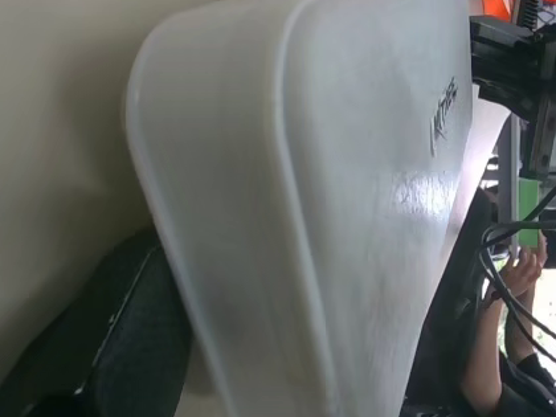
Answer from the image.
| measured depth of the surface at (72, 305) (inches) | 2.6 |
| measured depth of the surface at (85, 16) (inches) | 3.1 |
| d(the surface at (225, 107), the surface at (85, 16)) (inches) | 1.3 |
